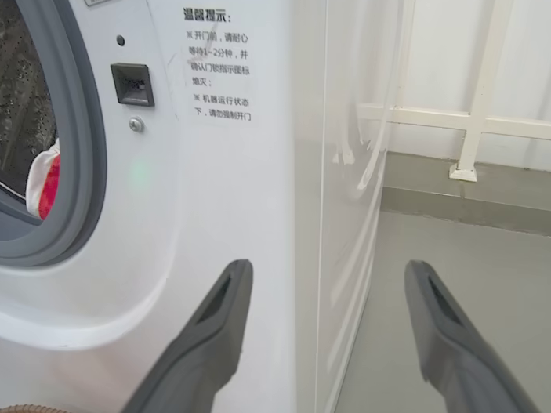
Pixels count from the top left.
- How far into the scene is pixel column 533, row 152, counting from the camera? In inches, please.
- 39.0 in
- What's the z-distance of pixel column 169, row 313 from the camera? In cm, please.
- 26.3 cm
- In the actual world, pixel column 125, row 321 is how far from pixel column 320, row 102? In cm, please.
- 22.2 cm
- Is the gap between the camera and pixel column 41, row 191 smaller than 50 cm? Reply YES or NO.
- YES
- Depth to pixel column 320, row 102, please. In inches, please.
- 7.7 in
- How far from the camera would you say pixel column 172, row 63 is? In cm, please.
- 17.4 cm
